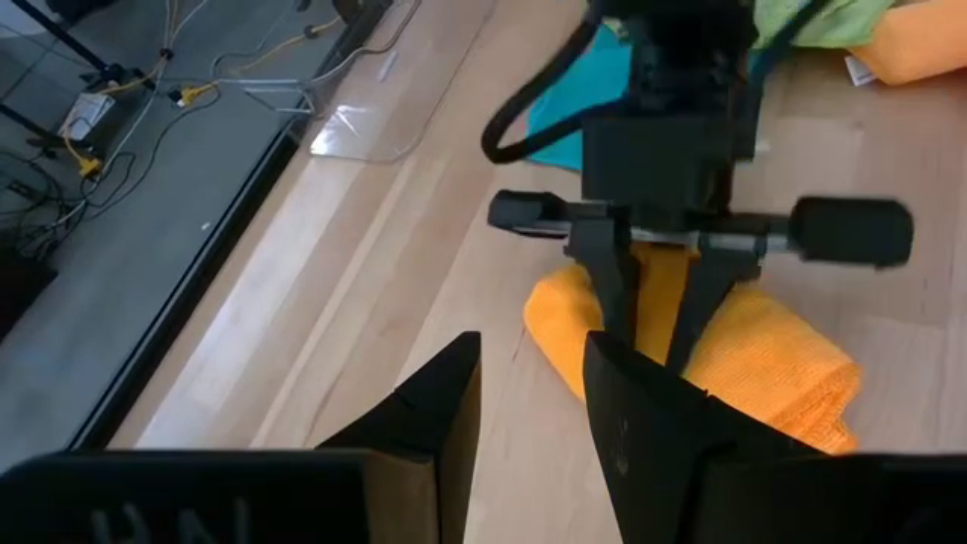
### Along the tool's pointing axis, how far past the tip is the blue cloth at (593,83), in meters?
0.304 m forward.

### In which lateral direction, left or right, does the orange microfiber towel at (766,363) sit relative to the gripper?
Looks like right.

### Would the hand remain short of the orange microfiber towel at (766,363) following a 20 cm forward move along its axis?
No.

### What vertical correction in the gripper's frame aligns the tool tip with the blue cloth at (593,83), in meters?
The up/down move of the end effector in its own frame that lines it up with the blue cloth at (593,83) is 0.067 m up.

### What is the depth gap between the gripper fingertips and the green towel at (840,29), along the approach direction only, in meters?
Approx. 0.242 m.

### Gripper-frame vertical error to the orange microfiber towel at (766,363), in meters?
It's 0.066 m down in the gripper's frame.

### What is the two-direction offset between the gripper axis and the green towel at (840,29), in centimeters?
It's 21.0 cm to the right and 9.8 cm up.

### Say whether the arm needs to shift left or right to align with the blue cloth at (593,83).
Going by the photo, right.

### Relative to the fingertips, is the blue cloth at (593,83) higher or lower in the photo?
In the photo, the blue cloth at (593,83) appears higher than the fingertips.

